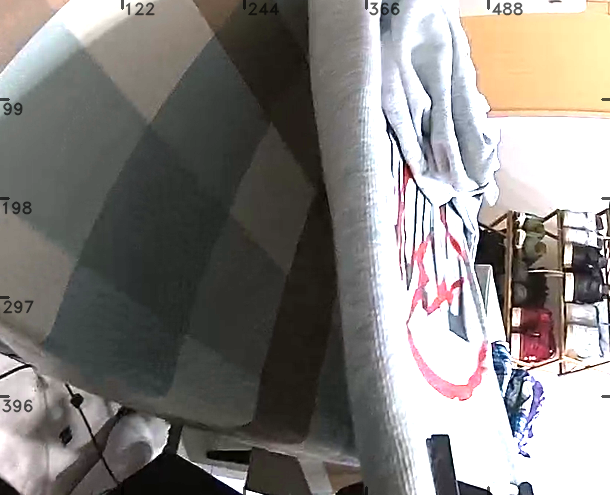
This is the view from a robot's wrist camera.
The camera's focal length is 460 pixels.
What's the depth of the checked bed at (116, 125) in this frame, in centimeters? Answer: 13.9 centimetres
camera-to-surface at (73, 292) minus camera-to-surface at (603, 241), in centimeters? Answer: -134.9 centimetres
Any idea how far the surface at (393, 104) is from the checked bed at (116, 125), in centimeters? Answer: 23.6 centimetres
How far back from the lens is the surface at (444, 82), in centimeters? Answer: 33.5 centimetres
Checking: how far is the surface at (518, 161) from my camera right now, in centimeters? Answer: 214.9 centimetres
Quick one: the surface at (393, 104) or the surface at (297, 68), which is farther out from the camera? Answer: the surface at (393, 104)
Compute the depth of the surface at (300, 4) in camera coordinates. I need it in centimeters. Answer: 23.5 centimetres
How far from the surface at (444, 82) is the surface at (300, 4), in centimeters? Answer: 15.0 centimetres
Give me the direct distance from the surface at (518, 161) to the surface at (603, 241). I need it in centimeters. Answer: 79.1 centimetres
